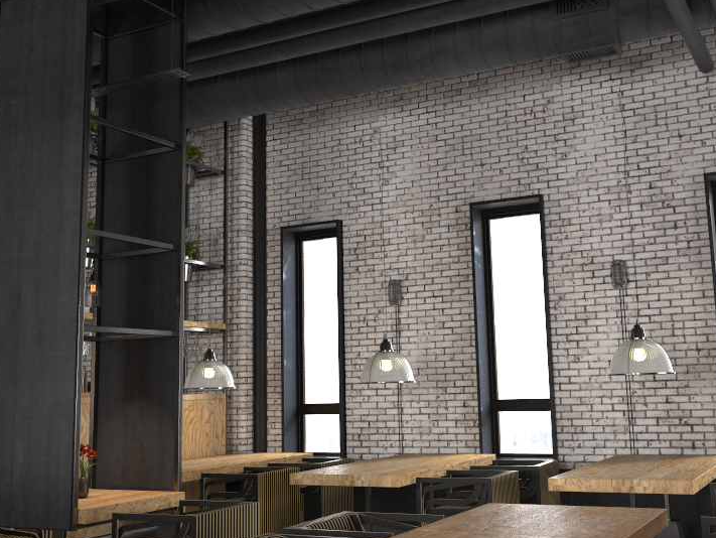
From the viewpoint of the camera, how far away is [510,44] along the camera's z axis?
305 inches

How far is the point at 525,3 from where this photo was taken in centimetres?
715

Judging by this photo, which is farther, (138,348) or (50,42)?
(138,348)

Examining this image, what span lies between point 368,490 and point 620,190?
12.6ft

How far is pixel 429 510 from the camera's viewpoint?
715 cm

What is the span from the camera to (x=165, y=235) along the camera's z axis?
265 inches

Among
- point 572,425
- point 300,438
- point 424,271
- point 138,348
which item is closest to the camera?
point 138,348

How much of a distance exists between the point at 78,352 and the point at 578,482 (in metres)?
3.49

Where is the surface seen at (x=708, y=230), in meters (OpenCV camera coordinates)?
(3.29, -0.36, 8.22)

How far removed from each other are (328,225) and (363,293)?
95 centimetres

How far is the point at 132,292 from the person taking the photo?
22.4 ft

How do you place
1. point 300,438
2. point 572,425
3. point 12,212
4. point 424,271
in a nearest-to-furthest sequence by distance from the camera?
point 12,212, point 572,425, point 424,271, point 300,438

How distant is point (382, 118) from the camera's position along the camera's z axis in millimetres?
10171

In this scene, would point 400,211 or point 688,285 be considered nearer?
point 688,285

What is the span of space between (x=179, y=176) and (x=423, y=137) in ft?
12.8

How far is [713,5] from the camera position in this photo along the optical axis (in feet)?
22.2

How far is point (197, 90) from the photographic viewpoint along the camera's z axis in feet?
30.7

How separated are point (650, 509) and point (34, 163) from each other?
14.4 ft

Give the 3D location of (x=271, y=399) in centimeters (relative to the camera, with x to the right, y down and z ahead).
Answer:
(-100, 151, 1051)

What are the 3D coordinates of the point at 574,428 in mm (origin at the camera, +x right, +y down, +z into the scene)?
(2125, 1565, 8727)

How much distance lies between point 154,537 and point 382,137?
4.90 m

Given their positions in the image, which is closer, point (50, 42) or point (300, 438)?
point (50, 42)

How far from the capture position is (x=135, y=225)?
6.89 m
